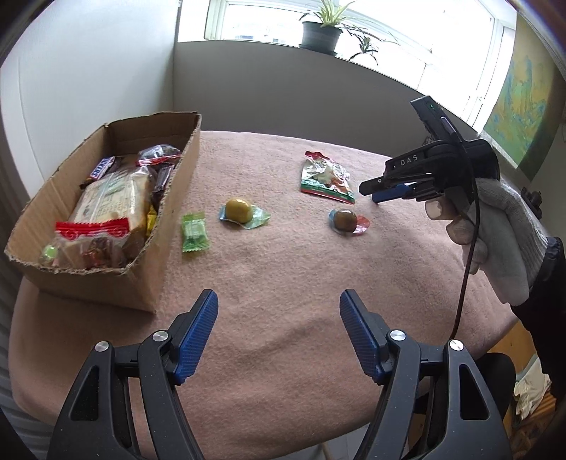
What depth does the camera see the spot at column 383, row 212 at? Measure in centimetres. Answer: about 27.5 cm
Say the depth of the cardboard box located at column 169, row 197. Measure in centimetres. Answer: about 14.7 cm
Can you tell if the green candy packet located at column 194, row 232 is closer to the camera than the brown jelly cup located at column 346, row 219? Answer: yep
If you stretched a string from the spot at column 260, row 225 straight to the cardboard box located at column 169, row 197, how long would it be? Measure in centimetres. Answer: about 9.6 cm
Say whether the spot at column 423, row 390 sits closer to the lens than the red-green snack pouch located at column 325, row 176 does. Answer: yep
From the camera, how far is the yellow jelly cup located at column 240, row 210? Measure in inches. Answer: about 8.2 in
